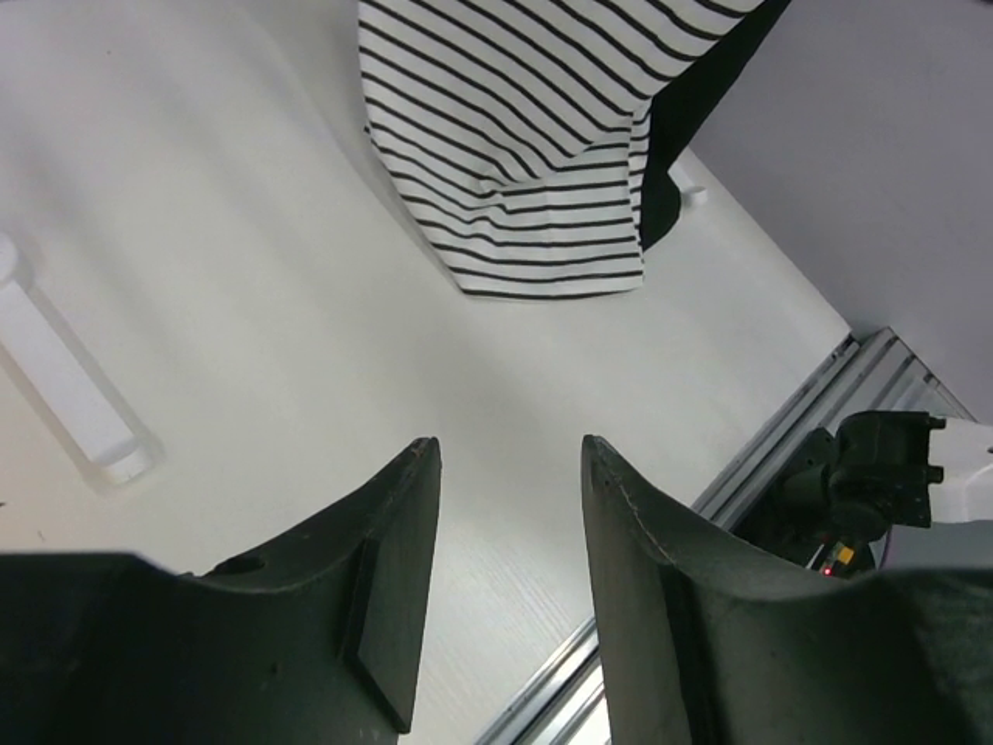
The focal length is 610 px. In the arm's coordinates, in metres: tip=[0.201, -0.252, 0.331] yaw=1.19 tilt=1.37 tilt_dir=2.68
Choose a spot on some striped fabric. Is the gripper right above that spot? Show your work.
Striped fabric: pixel (508, 107)
Going straight down, the gripper lands at: (355, 605)
Gap right in the picture ≈ 0.068 m
Gap up in the picture ≈ 0.385 m
Picture right, in the arm's axes = (cos(yaw), sin(yaw)) = (cos(1.19), sin(1.19)) = (0.372, 0.928)
Picture up, in the arm's axes = (-sin(yaw), cos(yaw)) = (-0.928, 0.372)
Move = gap right * picture right + gap up * picture up = 0.068 * (0.372, 0.928) + 0.385 * (-0.928, 0.372) = (-0.332, 0.206) m
Target = tip + move = (0.201, -0.252) + (-0.332, 0.206) = (-0.131, -0.046) m
Length of the move = sqrt((-0.332)^2 + 0.206^2) = 0.391 m
Lined up (within 0.02 m)? 0.391 >= 0.02, so no
